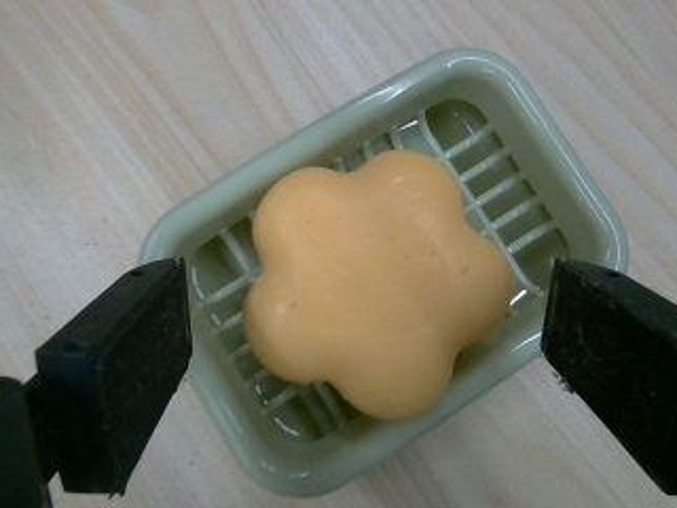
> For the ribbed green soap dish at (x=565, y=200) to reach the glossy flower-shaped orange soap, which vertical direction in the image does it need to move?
Down
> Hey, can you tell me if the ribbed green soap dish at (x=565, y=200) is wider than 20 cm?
No
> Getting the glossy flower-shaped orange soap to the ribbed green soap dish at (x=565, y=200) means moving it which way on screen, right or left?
Right
